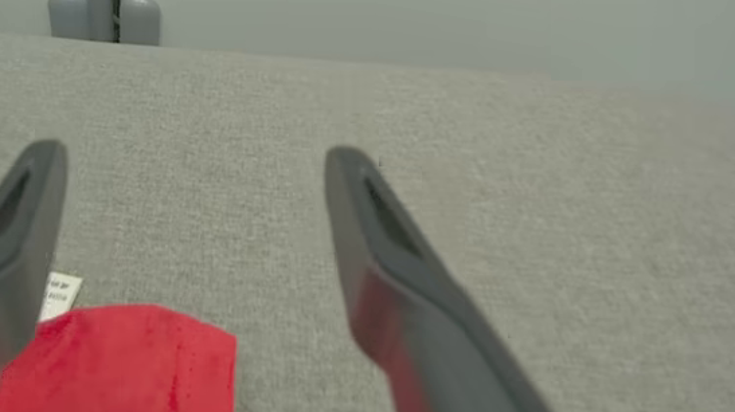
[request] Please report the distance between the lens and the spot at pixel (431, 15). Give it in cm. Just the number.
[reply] 62.1
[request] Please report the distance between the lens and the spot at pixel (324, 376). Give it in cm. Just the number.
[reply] 20.7
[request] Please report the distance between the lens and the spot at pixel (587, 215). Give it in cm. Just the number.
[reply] 29.1
